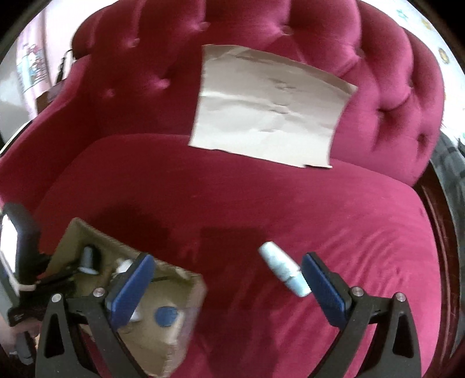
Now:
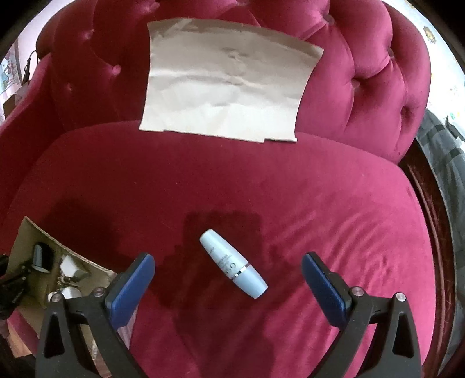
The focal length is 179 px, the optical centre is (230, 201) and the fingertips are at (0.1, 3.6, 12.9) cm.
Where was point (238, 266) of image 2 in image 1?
[290, 271]
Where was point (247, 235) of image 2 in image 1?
[293, 247]
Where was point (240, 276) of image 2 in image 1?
[291, 280]
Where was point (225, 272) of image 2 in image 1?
[278, 277]
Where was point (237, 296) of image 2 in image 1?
[286, 297]
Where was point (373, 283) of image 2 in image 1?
[387, 289]
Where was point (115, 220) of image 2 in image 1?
[173, 227]
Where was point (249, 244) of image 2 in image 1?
[295, 254]
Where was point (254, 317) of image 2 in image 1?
[299, 313]
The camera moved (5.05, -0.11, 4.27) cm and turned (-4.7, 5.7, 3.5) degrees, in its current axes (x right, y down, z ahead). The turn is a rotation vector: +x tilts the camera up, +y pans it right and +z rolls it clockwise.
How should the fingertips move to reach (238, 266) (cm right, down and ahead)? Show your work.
Match in image 1: (290, 271)
Lens distortion: too large to triangulate
Depth ≈ 16.9 cm
Right of the camera ≈ 0.8 cm
Down from the camera ≈ 6.5 cm
From the fingertips = (right, down, depth) - fingertips = (0.8, 6.5, 16.9) - (0.1, 3.6, 12.9) = (0.7, 2.9, 4.0) cm
Between the fingers? no
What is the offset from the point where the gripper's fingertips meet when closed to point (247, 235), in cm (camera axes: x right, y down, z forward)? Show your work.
Match in image 1: (293, 247)
Lens distortion: too large to triangulate
Depth ≈ 21.0 cm
Right of the camera ≈ 2.1 cm
Down from the camera ≈ 4.1 cm
From the fingertips = (right, down, depth) - fingertips = (2.1, 4.1, 21.0) - (0.1, 3.6, 12.9) = (2.0, 0.5, 8.1) cm
Between the fingers? no
